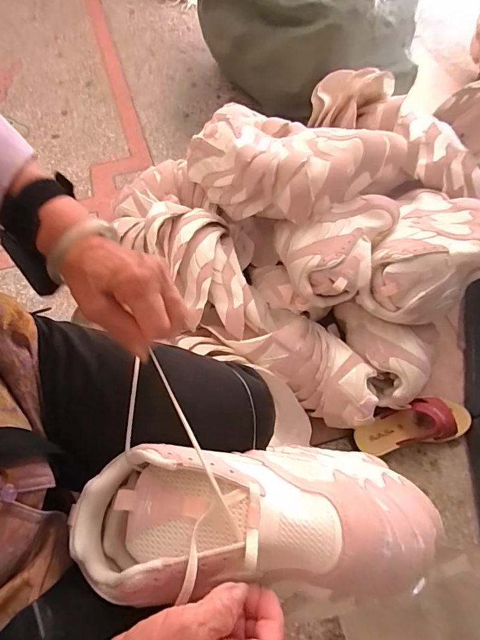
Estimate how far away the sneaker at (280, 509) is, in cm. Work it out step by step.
Edges: (69, 514), (437, 542)
Physical size across the line of sight ≈ 30.8 cm
Size in the image = √((437 − 69)² + (542 − 514)²) = 369 px
Focal length ≈ 390 px
Depth = focal length × physical size ÷ size in the image = 390 × 30.8 ÷ 369 = 32.6 cm
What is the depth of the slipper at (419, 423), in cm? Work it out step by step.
Edges: (353, 438), (468, 411)
Physical size across the line of sight ≈ 21.8 cm
Size in the image = √((468 − 353)² + (438 − 411)²) = 118 px
Depth = focal length × physical size ÷ size in the image = 390 × 21.8 ÷ 118 = 72.1 cm
